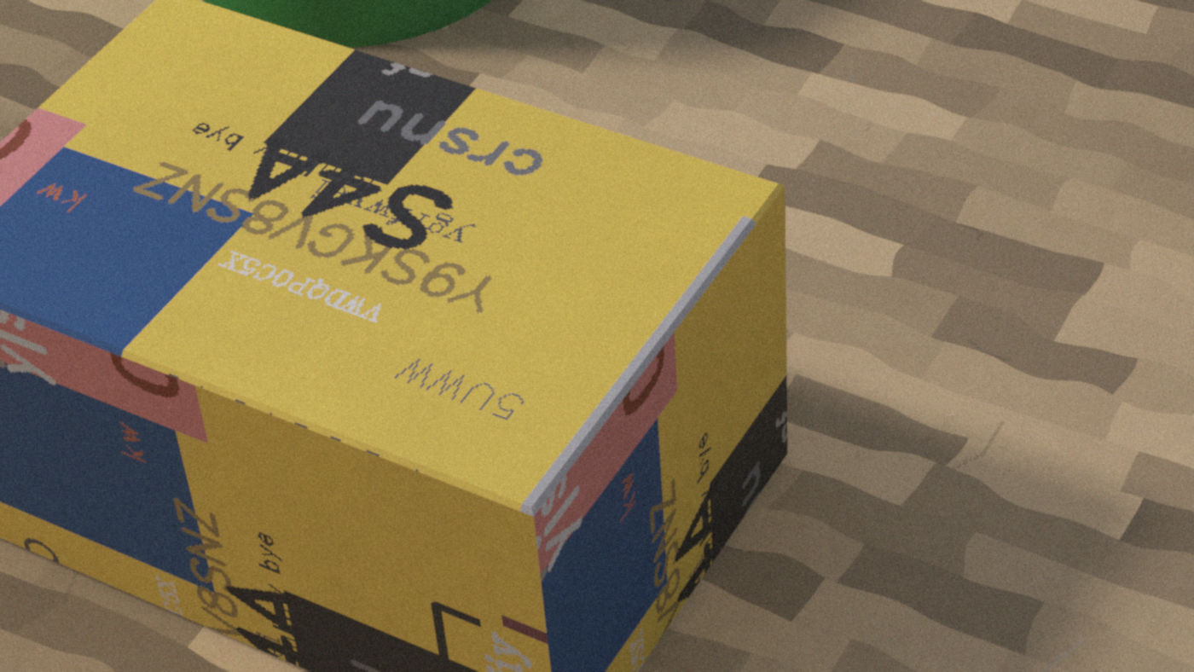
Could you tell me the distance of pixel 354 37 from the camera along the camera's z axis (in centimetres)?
55.6

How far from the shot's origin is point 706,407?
419 millimetres

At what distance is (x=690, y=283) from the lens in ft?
1.322

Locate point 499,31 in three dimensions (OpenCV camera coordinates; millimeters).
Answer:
(-21, -66, 559)

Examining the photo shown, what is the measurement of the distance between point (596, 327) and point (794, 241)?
116 millimetres

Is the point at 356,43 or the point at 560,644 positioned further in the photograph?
the point at 356,43

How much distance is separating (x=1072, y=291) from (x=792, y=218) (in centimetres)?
5.7

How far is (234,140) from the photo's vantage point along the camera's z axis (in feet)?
1.427

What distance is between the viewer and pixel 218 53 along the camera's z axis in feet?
1.484

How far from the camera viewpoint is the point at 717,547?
1.463ft

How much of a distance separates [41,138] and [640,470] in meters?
0.120

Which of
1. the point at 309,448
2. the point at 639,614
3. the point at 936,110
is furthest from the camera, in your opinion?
the point at 936,110

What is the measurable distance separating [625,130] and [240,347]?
0.153 m

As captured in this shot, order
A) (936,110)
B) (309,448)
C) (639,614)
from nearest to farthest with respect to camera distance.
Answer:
(309,448) < (639,614) < (936,110)

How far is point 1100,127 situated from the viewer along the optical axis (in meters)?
0.525

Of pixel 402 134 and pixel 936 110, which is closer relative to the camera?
pixel 402 134

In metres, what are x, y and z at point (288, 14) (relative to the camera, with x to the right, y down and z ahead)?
(-0.066, -0.069, 0.554)

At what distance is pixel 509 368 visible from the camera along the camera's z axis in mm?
392

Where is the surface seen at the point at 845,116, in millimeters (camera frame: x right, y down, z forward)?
(51, -45, 532)

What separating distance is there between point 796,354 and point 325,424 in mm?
125

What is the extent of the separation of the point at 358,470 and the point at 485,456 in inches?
0.82

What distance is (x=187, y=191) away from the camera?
1.398ft
